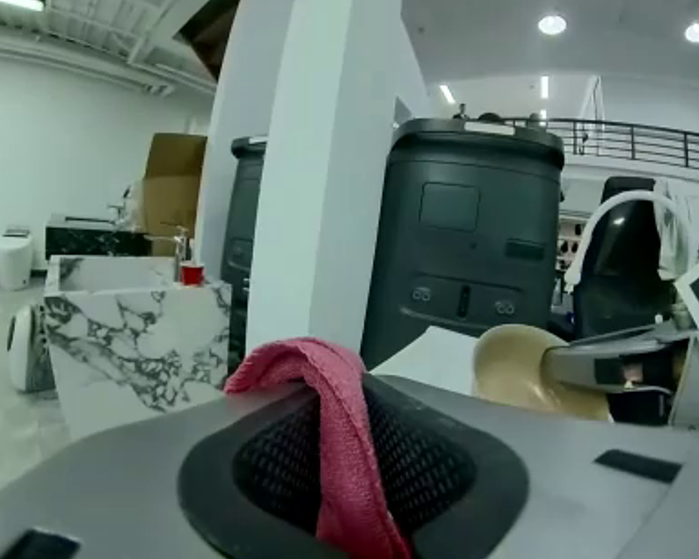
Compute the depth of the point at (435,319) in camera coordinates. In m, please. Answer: Close to 0.765 metres.
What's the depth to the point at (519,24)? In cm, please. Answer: Close to 277.5 centimetres.
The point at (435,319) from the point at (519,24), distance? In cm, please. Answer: ~504.9 centimetres
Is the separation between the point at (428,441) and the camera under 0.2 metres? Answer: yes
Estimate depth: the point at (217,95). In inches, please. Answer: The point at (217,95) sits about 47.7 inches away.
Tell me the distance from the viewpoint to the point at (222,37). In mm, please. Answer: It's about 2021 millimetres away.
